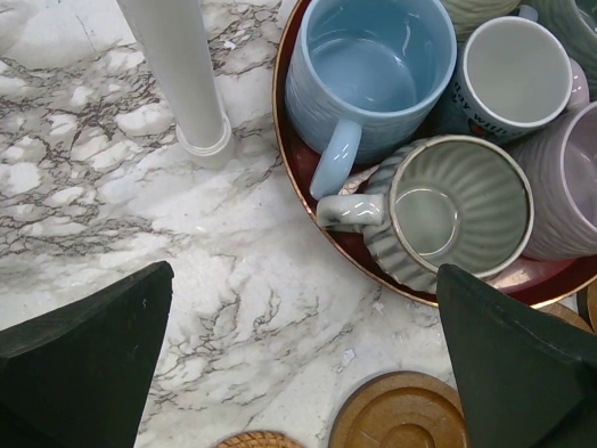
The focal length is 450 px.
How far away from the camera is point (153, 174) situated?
0.32 metres

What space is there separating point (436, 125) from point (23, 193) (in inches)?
11.21

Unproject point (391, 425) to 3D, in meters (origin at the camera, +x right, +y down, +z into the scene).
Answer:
(0.064, 0.138, 0.303)

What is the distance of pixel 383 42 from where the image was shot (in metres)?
0.33

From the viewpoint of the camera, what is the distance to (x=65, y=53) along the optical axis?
0.33 m

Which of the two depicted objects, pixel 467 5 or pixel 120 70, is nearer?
pixel 467 5

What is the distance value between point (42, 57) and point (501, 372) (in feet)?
1.17

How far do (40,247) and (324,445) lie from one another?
235 mm

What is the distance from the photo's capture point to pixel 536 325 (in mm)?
89

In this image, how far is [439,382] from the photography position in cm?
30.7

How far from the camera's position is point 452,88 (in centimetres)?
25.9

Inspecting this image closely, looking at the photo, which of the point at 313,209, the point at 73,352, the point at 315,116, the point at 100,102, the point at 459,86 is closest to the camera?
the point at 73,352

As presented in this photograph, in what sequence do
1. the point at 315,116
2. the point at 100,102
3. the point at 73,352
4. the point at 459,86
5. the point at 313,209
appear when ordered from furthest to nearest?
the point at 100,102, the point at 313,209, the point at 315,116, the point at 459,86, the point at 73,352

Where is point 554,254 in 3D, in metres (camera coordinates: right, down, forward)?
(0.175, 0.021, 0.294)

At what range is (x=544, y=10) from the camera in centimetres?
27.6

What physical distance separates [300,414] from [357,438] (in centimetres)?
4.2

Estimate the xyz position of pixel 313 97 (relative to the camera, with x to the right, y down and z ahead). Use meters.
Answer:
(0.009, -0.073, 0.258)

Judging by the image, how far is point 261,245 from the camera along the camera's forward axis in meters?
0.32

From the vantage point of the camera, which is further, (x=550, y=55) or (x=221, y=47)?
(x=221, y=47)

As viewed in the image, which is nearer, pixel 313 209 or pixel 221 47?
pixel 313 209

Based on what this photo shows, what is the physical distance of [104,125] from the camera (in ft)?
1.06

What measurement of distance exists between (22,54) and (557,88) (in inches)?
14.16

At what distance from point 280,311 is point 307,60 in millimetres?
168
